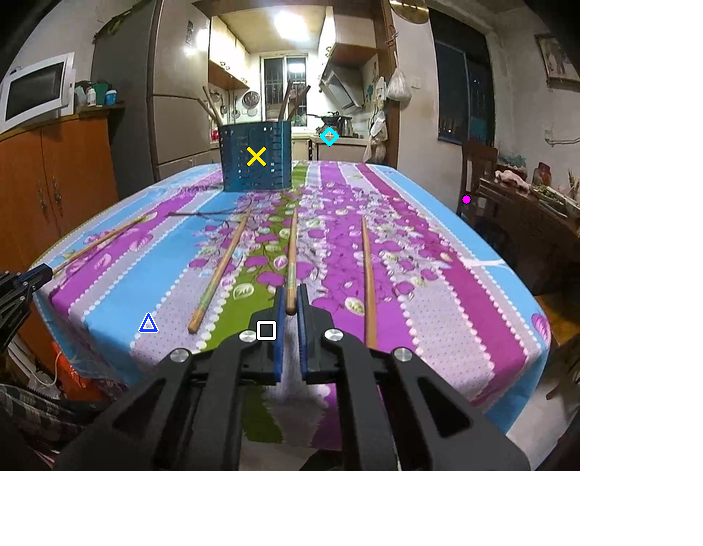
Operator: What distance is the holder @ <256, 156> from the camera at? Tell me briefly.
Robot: The distance between the lens and the holder @ <256, 156> is 15.9 inches.
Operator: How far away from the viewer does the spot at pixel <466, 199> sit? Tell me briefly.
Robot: Measured from the camera, the spot at pixel <466, 199> is 56.9 inches away.
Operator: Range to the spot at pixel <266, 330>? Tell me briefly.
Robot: The camera is separated from the spot at pixel <266, 330> by 3.4 inches.
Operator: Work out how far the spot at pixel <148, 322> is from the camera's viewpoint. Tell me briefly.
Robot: The spot at pixel <148, 322> lies at roughly 5.6 inches from the camera.
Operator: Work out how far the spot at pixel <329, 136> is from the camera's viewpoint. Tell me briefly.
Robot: The spot at pixel <329, 136> is at a depth of 79.5 inches.
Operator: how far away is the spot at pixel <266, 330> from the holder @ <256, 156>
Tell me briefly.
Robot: A string stretched from the holder @ <256, 156> to the spot at pixel <266, 330> would measure 14.9 inches.
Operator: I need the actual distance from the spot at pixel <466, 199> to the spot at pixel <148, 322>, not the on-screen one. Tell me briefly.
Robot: The spot at pixel <466, 199> and the spot at pixel <148, 322> are 83.2 inches apart.
